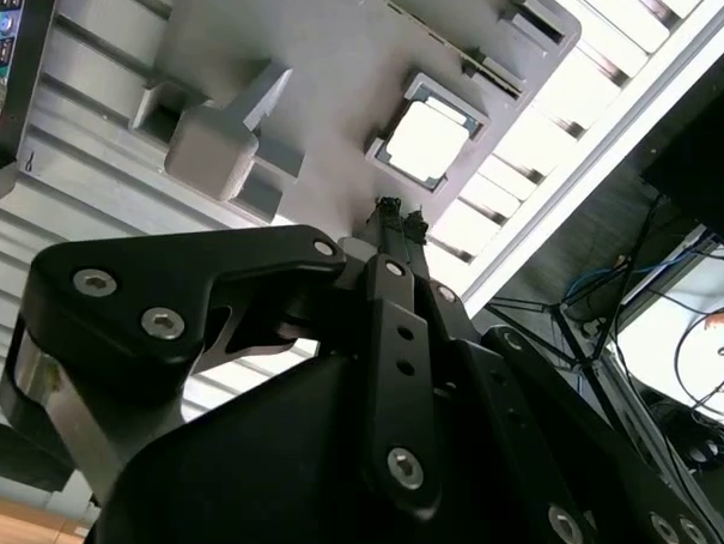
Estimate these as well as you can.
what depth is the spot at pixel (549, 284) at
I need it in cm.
143.1 cm
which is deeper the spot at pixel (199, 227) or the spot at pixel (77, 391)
the spot at pixel (199, 227)
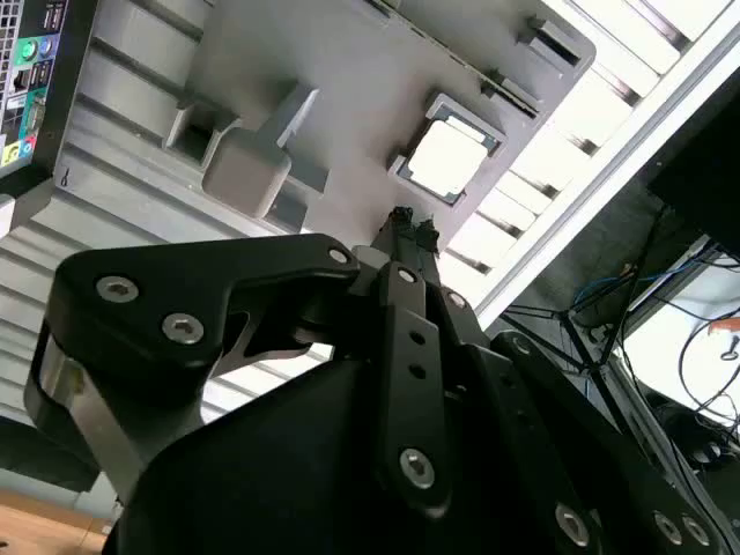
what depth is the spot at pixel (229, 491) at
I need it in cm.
5.6 cm
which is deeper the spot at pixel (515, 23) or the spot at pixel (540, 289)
the spot at pixel (540, 289)
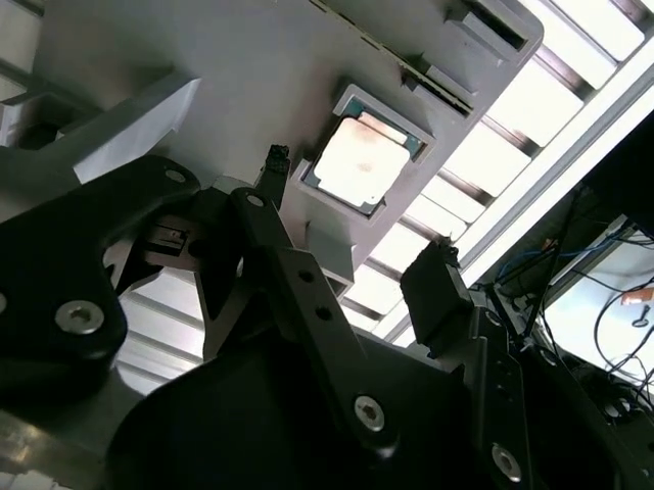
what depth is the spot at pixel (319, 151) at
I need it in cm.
23.4 cm
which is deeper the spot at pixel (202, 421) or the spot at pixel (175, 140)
the spot at pixel (175, 140)
